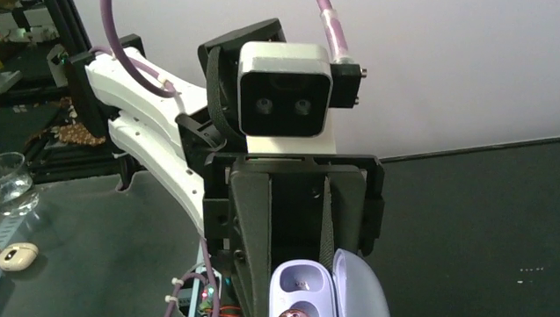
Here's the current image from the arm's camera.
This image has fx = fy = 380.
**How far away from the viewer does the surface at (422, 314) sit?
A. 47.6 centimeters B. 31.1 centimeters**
A

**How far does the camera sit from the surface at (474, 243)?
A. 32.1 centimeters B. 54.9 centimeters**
B

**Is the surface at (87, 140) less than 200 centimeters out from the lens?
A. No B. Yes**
B

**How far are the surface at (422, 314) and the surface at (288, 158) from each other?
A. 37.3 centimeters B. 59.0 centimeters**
A

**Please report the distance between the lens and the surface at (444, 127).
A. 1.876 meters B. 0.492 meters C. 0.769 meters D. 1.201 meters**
C

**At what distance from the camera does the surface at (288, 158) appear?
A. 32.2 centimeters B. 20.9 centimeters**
B

